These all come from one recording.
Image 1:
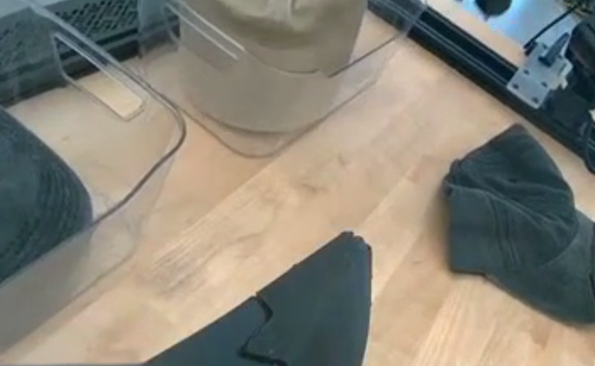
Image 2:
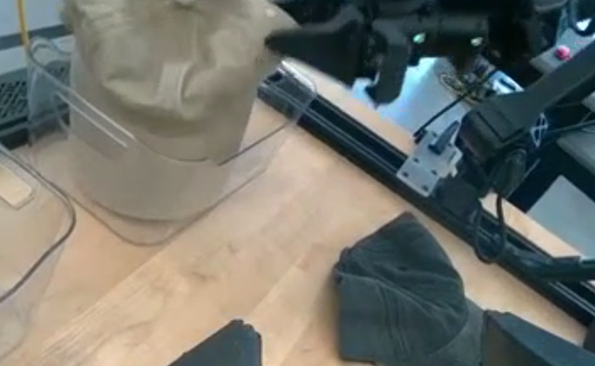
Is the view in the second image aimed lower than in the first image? no
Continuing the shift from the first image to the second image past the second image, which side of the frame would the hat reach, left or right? left
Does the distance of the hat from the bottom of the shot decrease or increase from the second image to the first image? increase
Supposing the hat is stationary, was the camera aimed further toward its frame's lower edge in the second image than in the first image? no
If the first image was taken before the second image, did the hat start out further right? yes
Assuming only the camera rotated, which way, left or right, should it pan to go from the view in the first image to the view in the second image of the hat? right
